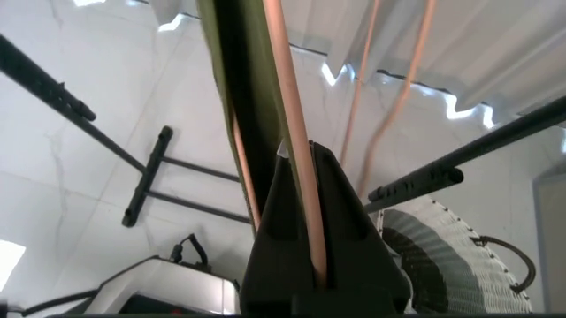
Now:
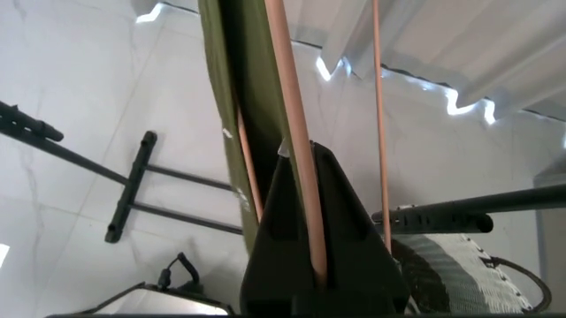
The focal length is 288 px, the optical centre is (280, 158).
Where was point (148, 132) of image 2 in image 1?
[165, 127]
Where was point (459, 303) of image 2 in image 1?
[455, 291]
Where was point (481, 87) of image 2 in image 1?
[477, 91]
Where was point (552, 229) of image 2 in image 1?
[551, 229]
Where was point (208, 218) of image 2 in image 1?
[217, 207]
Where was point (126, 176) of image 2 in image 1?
[145, 165]
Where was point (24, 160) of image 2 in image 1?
[53, 149]
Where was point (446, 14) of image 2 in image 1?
[440, 22]
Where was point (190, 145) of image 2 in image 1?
[203, 140]
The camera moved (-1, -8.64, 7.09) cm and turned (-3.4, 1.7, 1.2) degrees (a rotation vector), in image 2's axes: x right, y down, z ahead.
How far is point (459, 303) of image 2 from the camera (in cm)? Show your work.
In image 1: (455, 291)
Lens distortion: small
Corrected for the turn = (455, 291) rotated by (3.4, -1.7, -1.2) degrees = (442, 265)
Parallax in y = 265 − 303 = -38 px
Pixels from centre = 265 − 158 = 107 px
Depth = (focal length × move down − pixels from centre × move ahead) / parallax = (288 × (-8.64) − 107 × 7.09) / (-38) = (-2488.32 − 758.63) / (-38) = -3246.95 / (-38) = 85.4 cm
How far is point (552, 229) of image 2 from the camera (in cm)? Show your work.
In image 1: (551, 229)
Lens distortion: small
Corrected for the turn = (551, 229) rotated by (3.4, -1.7, -1.2) degrees = (533, 204)
Parallax in y = 204 − 229 = -25 px
Pixels from centre = 204 − 158 = 46 px
Depth = (focal length × move down − pixels from centre × move ahead) / parallax = (288 × (-8.64) − 46 × 7.09) / (-25) = (-2488.32 − 326.14) / (-25) = -2814.46 / (-25) = 112.6 cm
